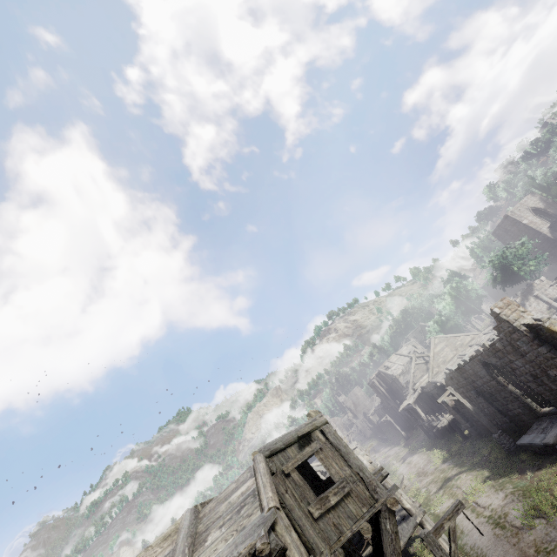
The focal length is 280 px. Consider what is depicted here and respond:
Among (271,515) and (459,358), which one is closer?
(271,515)

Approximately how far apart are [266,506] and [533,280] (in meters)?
38.4

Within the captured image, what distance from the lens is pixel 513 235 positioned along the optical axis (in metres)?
37.8

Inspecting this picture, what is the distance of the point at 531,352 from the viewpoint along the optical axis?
47.2 feet

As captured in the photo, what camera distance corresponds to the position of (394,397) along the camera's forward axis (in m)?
54.6

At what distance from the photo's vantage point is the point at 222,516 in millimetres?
7340

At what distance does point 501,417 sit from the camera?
65.2 feet

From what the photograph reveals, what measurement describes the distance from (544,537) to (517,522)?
1.71 metres

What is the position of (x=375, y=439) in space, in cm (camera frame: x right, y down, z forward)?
(2350, 3888, 6744)

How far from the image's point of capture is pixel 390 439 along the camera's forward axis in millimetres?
54469

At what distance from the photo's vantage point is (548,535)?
10.8 m

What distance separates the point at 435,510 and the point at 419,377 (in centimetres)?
2791

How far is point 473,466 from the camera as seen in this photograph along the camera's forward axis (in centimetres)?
2027

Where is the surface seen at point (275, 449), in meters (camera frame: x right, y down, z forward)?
(-0.10, 5.44, 8.86)

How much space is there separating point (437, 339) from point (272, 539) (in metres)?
33.1

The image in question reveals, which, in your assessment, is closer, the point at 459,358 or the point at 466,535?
the point at 466,535

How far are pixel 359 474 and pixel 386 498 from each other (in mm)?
859

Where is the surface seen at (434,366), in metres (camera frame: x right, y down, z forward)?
(17.84, 10.09, 31.81)

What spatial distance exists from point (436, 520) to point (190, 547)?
18.7 metres

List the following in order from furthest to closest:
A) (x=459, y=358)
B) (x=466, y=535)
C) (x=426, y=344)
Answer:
1. (x=426, y=344)
2. (x=459, y=358)
3. (x=466, y=535)

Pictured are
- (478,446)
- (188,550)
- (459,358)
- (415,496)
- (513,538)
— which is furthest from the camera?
(459,358)

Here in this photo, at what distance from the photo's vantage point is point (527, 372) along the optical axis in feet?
51.9
